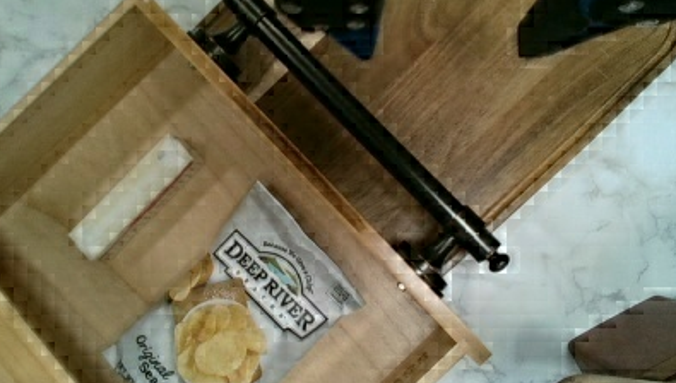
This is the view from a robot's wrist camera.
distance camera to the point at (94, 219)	0.419 m
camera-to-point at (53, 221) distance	0.458 m
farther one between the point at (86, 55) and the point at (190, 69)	The point at (190, 69)
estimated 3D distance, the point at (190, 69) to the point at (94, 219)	0.148 m
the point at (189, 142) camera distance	0.453 m
